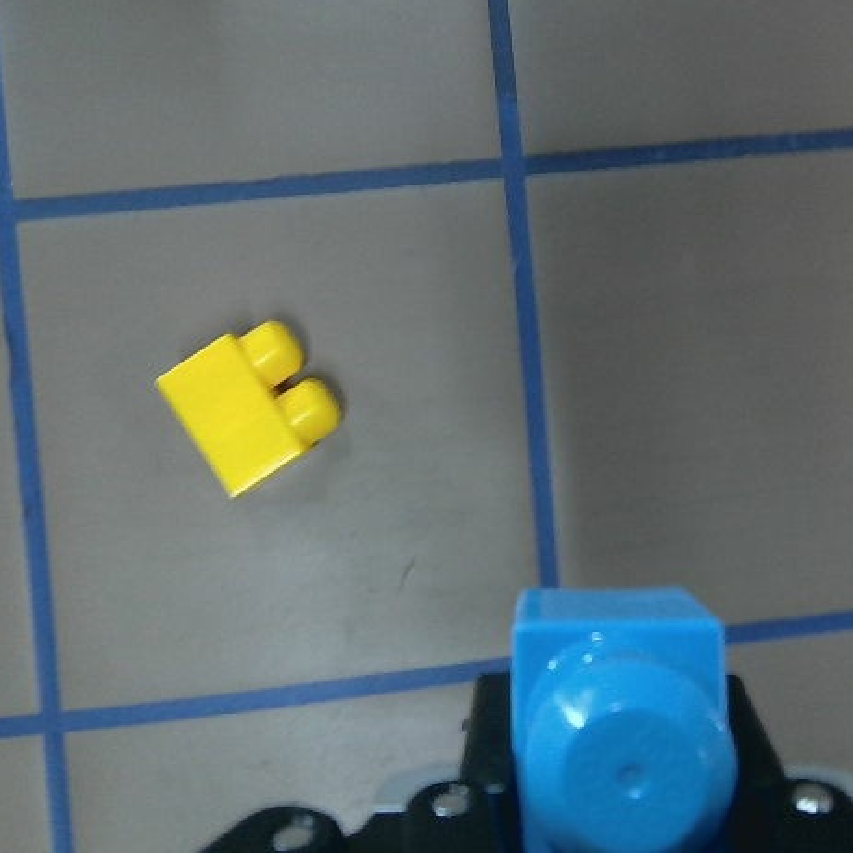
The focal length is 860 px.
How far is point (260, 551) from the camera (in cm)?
41.1
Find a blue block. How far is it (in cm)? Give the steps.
Location: (618, 696)
Edge pixels: (512, 722), (725, 719)
Span in pixels = sqrt((725 - 512)^2 + (722 - 719)^2) = 213 px
Actual span ≈ 3.2 cm
Distance from the camera = focal length * actual span / span in pixels = 860 * 3.2 / 213 = 12.9 cm
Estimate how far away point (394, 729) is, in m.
0.419
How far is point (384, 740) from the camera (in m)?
0.419
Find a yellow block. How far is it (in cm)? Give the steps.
Location: (253, 427)
Edge pixels: (214, 343), (291, 461)
Span in pixels = sqrt((291 - 214)^2 + (461 - 343)^2) = 141 px
Actual span ≈ 6.4 cm
Distance from the camera = focal length * actual span / span in pixels = 860 * 6.4 / 141 = 39.0 cm
